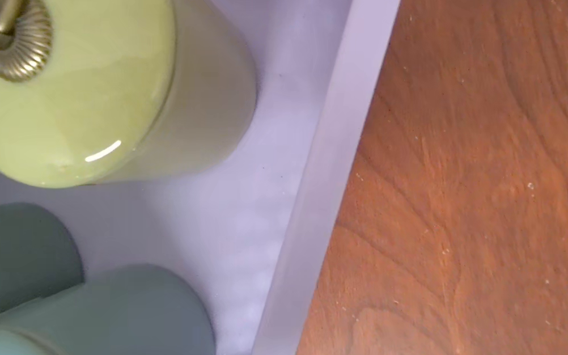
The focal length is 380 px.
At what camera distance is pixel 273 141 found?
18.1 cm

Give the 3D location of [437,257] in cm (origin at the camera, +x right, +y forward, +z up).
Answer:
(6.8, 16.8, -3.3)

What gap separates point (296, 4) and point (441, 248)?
12.3cm

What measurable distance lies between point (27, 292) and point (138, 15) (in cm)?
13.9

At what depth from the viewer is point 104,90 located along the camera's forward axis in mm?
101

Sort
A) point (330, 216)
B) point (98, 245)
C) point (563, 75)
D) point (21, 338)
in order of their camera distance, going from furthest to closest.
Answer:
point (98, 245) → point (563, 75) → point (21, 338) → point (330, 216)

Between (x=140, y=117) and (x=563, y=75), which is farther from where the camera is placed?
(x=563, y=75)

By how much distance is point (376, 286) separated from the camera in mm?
174

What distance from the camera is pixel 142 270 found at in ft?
0.62

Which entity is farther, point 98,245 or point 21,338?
point 98,245

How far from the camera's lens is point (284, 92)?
18.0cm

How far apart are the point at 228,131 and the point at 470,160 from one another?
105 millimetres

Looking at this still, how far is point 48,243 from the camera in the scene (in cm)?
19.3

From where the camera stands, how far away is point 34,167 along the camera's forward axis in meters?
0.11

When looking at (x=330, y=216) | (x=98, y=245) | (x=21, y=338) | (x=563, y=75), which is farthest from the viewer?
(x=98, y=245)

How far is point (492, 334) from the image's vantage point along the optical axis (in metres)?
0.16

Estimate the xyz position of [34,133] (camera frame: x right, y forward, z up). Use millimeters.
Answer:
(-67, 105, 11)

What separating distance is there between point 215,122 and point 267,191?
0.05 meters

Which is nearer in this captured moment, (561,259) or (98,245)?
(561,259)

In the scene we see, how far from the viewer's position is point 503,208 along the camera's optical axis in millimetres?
161

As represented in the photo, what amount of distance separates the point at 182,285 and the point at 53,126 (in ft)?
0.35

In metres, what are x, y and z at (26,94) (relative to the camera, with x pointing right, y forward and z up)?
(-0.068, 0.103, 0.021)
